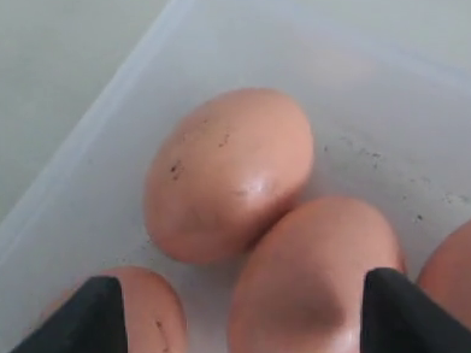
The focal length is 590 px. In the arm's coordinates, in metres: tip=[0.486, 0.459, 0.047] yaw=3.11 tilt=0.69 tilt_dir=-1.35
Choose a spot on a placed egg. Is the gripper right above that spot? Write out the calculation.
Placed egg: pixel (229, 171)
Spot straight below the gripper: (254, 321)
Gap right in the image ≈ -0.008 m
Gap up in the image ≈ 0.038 m
Image right, in the arm's axes = (cos(yaw), sin(yaw)) = (cos(3.11), sin(3.11)) = (-1.000, 0.032)
Image up, in the arm's axes = (-sin(yaw), cos(yaw)) = (-0.032, -1.000)
Move = gap right · image right + gap up · image up = -0.008 · (-1.000, 0.032) + 0.038 · (-0.032, -1.000) = (0.007, -0.038) m
Target = tip + move = (0.486, 0.459) + (0.007, -0.038) = (0.493, 0.421) m
Distance to move = √(0.007² + (-0.038)²) = 0.039 m
Lined up (within 0.02 m)? 0.039 ≥ 0.02, so no
